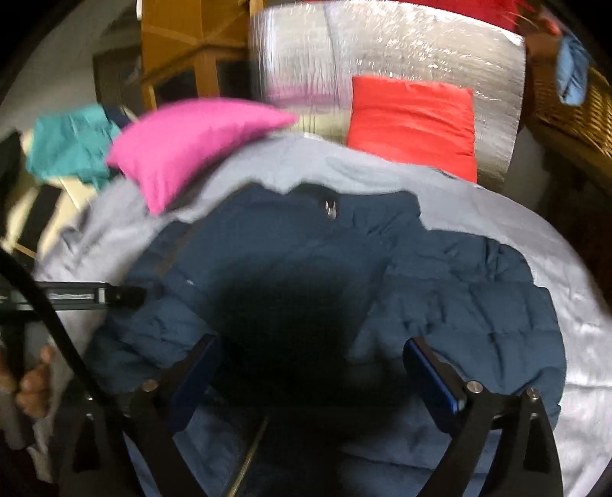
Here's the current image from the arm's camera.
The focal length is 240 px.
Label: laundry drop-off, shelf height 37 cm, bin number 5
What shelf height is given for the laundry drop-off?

37 cm

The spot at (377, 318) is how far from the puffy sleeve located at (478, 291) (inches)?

4

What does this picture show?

A dark blue padded jacket lies on a bed with a grey cover, in front of a pink pillow and a red pillow, with gripper jaws in the foreground.

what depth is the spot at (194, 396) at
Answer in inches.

3

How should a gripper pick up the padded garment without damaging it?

Pinch a fold of fabric gently.

